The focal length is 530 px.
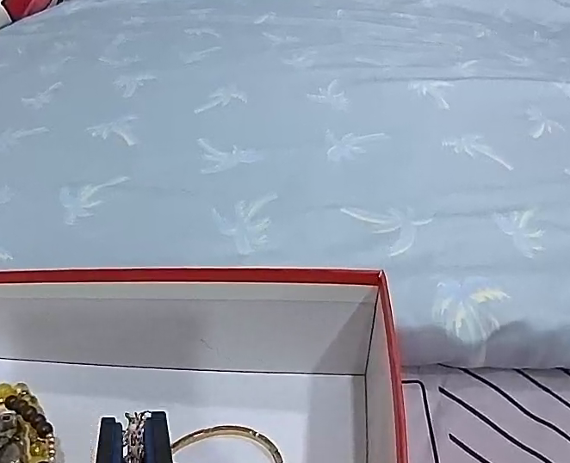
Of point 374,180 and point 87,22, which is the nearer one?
point 374,180

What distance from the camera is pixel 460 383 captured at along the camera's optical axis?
9.76 inches

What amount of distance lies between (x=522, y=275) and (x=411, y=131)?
157 millimetres

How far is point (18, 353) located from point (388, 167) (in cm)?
25.1

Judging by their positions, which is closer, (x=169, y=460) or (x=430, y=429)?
(x=169, y=460)

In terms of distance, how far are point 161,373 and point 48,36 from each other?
0.580m

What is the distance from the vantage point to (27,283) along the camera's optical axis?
229 mm

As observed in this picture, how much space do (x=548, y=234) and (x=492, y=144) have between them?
0.341 feet

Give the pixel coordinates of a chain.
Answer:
[134,440]

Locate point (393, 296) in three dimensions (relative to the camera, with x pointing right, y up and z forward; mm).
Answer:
(53, -29, 251)

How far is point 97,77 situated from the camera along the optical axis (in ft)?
1.619

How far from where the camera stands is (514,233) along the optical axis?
287 mm

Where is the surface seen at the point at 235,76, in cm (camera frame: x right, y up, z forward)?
(-3.9, 14.1, 47.2)

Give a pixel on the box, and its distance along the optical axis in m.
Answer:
(391,414), 0.176 m

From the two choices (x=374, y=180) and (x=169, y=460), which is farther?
(x=374, y=180)

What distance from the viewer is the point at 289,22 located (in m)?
0.603

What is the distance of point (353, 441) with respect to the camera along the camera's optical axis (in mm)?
226

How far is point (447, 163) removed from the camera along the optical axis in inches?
13.65

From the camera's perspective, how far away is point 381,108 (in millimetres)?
411
